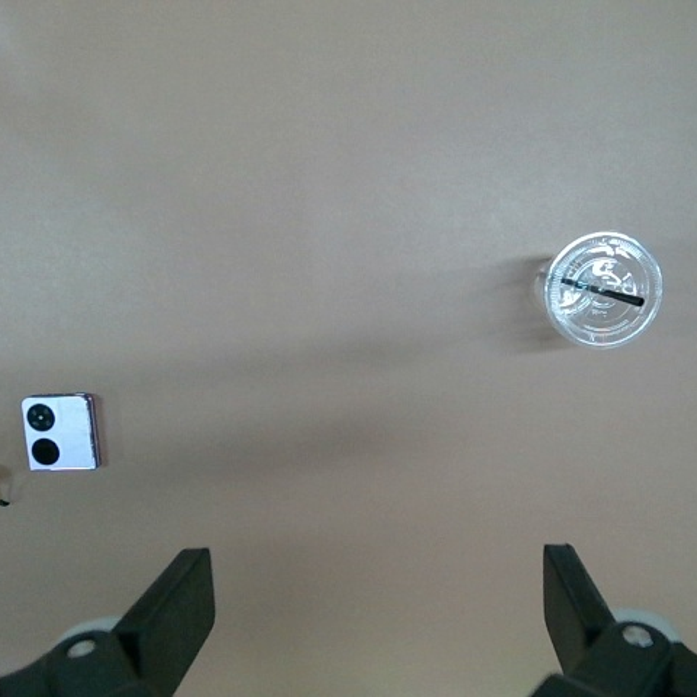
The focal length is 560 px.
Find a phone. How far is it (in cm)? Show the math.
Position in the image: (58, 421)
Opposite edges: (58, 393), (63, 469)
Apparent span = sqrt((63 - 58)^2 + (469 - 393)^2) = 76 px
Real span ≈ 8.7 cm
Depth = focal length * real span / apparent span = 560 * 8.7 / 76 = 64.1 cm
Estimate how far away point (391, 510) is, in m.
0.646
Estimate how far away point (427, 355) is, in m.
0.619
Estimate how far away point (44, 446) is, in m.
0.626
